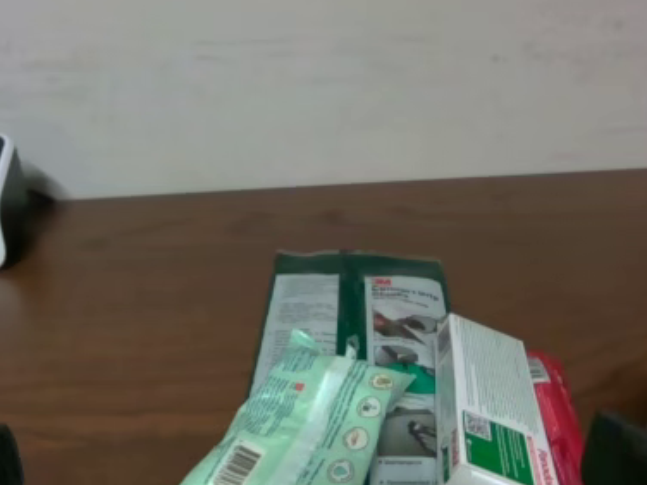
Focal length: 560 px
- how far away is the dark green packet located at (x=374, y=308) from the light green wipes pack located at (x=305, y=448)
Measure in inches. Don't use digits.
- six inches
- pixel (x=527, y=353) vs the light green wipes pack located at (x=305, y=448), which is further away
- pixel (x=527, y=353)
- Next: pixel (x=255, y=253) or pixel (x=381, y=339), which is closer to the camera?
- pixel (x=381, y=339)
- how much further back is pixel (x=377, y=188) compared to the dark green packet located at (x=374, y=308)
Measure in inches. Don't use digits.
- nine inches
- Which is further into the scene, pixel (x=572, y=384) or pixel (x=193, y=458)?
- pixel (x=572, y=384)
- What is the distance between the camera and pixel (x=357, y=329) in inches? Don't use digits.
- fifteen inches
